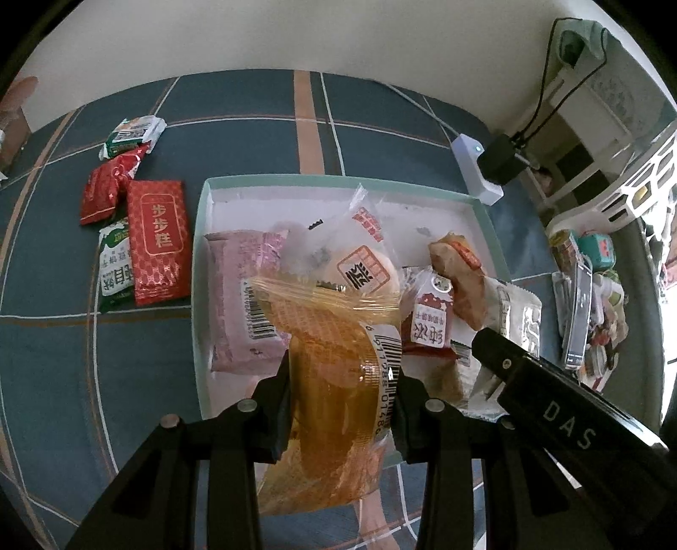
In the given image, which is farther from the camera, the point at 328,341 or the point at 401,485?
the point at 401,485

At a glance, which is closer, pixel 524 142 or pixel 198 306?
pixel 198 306

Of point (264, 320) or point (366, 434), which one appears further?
point (264, 320)

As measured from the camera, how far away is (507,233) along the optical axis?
297 millimetres

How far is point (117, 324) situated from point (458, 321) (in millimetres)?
292

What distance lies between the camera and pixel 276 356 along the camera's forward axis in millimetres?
144

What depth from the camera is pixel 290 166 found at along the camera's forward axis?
229 mm

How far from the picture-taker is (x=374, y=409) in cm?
8.4

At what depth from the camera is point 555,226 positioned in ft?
1.121

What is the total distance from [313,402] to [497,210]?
1.173 ft

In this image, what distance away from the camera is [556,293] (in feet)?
0.991

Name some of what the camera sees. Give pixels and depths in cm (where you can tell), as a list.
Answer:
- clear-wrapped round cake (364, 271)
- orange-wrapped bun (461, 275): 20.4 cm
- pink packet (241, 296): 14.5 cm
- shallow green-rimmed tray (203, 254): 15.9 cm
- small red-and-white packet (432, 322): 18.7 cm
- orange waffle packet (334, 381): 8.3 cm

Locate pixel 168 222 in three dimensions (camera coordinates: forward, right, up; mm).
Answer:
(166, -131, 53)

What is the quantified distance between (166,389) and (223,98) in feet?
1.082

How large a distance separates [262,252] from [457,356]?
0.164m

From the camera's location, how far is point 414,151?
0.291m

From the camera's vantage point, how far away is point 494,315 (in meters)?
0.125

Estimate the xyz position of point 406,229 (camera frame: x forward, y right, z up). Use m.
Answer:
(0.242, 0.067, 0.060)
